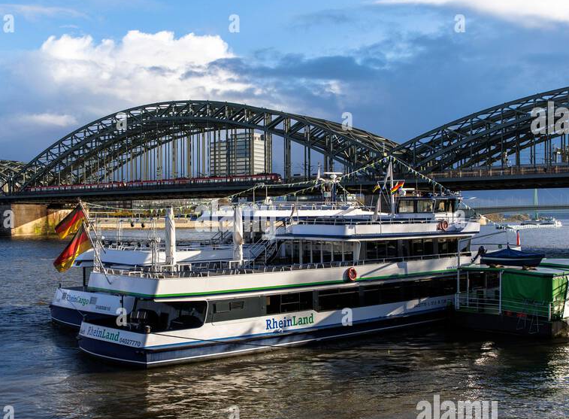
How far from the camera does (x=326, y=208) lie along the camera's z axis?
47.9m

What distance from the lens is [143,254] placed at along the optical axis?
37.0m

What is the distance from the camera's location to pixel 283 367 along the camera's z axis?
3073 cm

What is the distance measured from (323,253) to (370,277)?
2.91m

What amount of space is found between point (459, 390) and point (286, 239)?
47.1ft

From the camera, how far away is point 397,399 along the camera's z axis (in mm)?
25984

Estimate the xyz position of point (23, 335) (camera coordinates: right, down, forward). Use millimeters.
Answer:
(-14897, 7202, 37588)

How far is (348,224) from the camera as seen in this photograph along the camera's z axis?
37.8 meters

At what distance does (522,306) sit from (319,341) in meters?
12.4

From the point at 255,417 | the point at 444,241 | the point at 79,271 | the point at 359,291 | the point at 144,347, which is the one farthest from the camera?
the point at 79,271

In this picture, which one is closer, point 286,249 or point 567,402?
point 567,402

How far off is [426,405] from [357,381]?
407 cm

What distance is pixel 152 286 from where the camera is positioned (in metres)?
29.5

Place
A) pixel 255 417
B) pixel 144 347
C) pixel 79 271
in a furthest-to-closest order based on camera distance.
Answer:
1. pixel 79 271
2. pixel 144 347
3. pixel 255 417

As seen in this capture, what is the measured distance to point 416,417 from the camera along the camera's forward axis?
2373 cm

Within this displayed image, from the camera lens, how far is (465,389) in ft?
91.3

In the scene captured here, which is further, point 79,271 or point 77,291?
point 79,271

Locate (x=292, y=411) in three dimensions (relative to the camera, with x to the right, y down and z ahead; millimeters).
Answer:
(301, 7305, 24244)

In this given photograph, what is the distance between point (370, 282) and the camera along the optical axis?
3810 cm

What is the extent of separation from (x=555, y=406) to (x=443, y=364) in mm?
7051

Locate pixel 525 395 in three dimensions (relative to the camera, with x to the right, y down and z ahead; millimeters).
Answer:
(9486, 7341, 27157)

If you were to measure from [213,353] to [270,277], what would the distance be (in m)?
4.56
